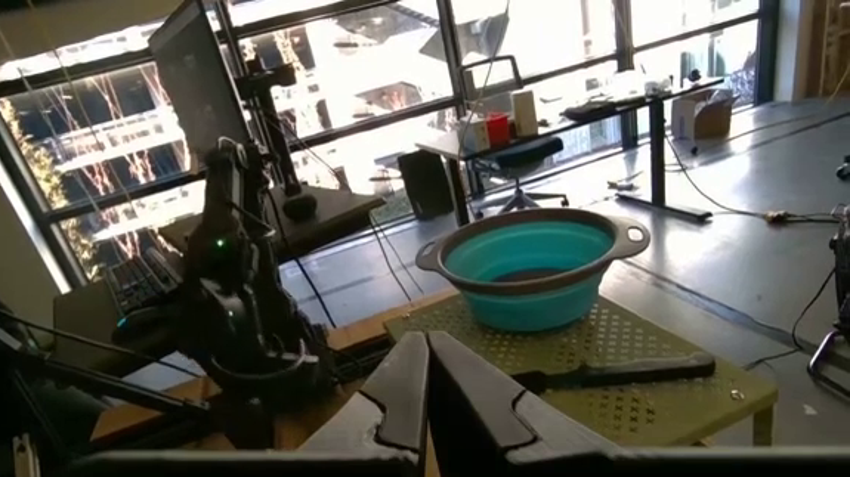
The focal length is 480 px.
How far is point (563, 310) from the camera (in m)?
0.473
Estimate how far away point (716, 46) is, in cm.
434.7
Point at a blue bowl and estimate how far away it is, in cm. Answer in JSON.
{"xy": [527, 259], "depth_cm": 61.0}
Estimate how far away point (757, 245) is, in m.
2.460
